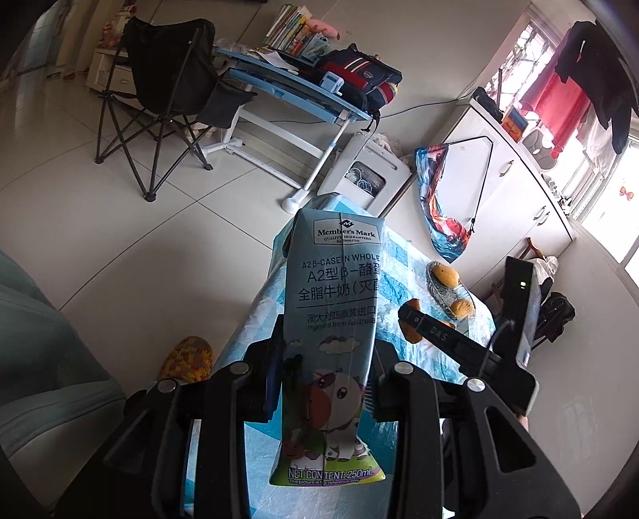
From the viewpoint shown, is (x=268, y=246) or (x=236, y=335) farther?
(x=268, y=246)

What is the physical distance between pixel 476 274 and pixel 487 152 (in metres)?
0.777

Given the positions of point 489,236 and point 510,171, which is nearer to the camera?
point 510,171

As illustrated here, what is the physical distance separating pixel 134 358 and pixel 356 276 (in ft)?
1.996

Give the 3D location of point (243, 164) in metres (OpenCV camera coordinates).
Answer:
(-0.431, -0.544, 1.297)

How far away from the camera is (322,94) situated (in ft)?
2.692

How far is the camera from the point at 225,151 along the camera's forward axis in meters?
1.317

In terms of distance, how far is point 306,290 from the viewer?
9.1cm

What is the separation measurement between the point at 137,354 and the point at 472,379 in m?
0.641

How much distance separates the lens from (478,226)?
120.0cm

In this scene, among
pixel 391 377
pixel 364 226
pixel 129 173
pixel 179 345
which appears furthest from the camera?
pixel 129 173

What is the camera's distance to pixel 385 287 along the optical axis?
33.9 cm

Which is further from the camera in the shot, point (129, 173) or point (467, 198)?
point (467, 198)

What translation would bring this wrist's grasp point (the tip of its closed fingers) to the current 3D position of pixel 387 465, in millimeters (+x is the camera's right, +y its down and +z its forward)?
(60, 142, 18)

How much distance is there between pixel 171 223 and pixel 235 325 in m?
0.443

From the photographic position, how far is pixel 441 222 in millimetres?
1187

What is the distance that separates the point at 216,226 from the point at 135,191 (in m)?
0.391

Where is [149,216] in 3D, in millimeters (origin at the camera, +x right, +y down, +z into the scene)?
(-605, -153, 723)

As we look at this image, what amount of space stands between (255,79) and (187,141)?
41.1 cm

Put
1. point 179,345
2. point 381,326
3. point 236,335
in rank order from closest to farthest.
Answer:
point 236,335 < point 381,326 < point 179,345

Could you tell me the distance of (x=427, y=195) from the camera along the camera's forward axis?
3.751ft

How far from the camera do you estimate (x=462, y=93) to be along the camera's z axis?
1004 millimetres

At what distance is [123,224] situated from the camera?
63.8cm

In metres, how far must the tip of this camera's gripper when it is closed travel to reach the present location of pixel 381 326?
0.171

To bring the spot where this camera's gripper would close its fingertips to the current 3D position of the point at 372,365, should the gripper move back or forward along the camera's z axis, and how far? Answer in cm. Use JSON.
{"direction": "back", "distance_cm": 4.6}

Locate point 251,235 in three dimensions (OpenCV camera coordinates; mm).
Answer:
(-262, -93, 948)

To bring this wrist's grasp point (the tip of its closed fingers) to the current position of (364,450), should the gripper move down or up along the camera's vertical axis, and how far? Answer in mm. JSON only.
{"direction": "down", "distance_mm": 41}
